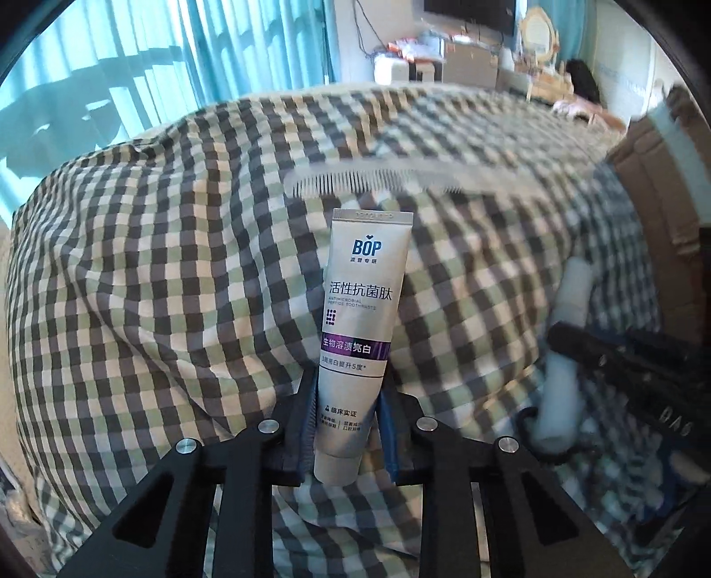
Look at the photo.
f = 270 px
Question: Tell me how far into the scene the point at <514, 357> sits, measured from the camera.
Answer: Its depth is about 120 millimeters.

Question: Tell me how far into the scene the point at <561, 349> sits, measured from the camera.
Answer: Its depth is about 109 millimeters.

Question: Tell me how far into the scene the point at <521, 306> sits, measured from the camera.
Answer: Its depth is about 125 millimeters.

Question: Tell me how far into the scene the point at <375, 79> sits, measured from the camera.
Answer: Its depth is about 1333 millimeters.

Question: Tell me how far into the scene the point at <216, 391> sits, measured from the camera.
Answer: Its depth is about 124 millimeters.

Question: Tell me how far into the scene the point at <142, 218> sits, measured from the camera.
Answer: Its depth is about 138 millimeters.

